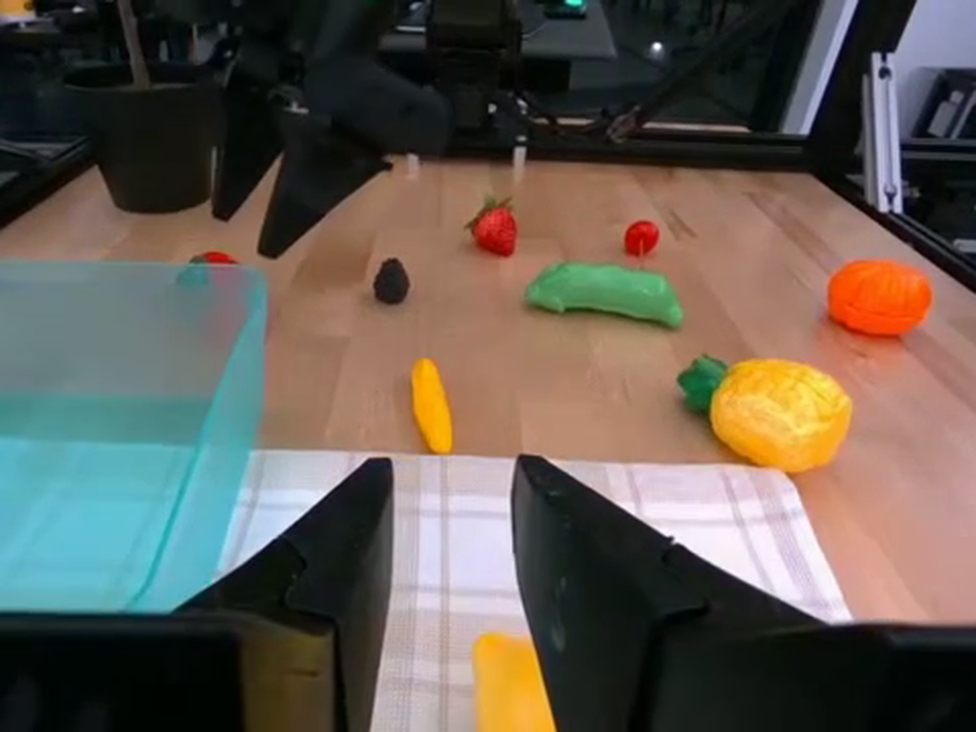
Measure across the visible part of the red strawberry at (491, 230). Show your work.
Real size: about 4.0 cm
Opposite edges: (491, 198), (491, 251)
Size in the image = 251 - 198 = 53 px
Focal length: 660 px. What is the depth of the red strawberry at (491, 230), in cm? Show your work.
Distance = focal length * real size / size in the image = 660 * 4.0 / 53 = 49.8 cm
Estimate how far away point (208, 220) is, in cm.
53.3
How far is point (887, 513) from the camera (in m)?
0.28
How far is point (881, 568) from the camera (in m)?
0.25
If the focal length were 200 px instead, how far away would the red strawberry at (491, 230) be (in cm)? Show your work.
Distance = focal length * real size / size in the image = 200 * 4.0 / 53 = 15.1 cm
